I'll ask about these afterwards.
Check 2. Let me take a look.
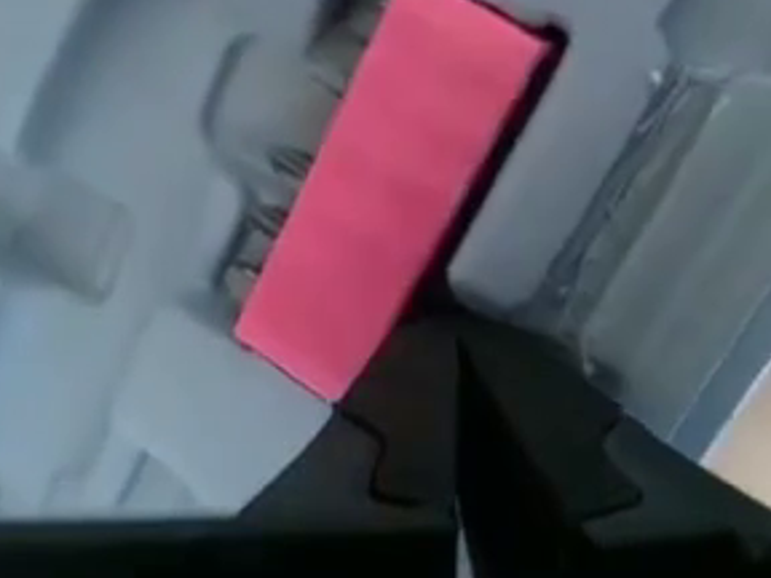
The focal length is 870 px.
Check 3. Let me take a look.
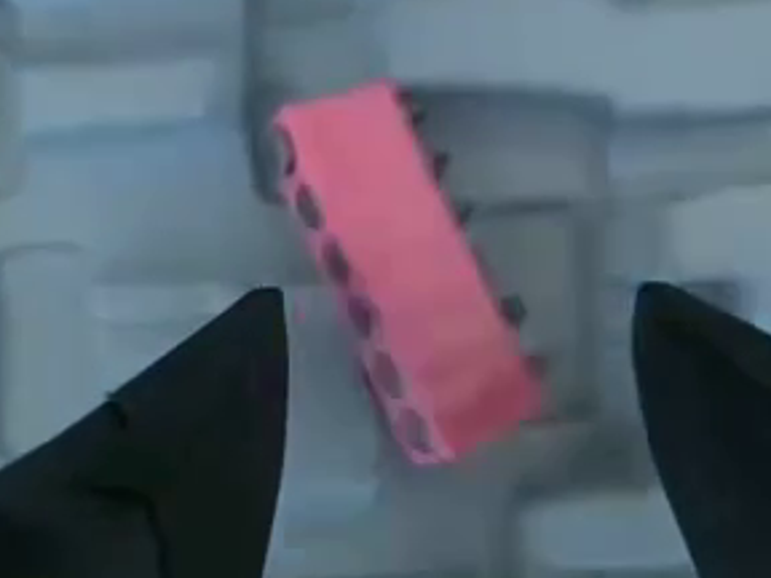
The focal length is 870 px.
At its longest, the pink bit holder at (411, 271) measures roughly 5 cm.
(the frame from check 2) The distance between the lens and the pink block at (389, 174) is 9 cm.
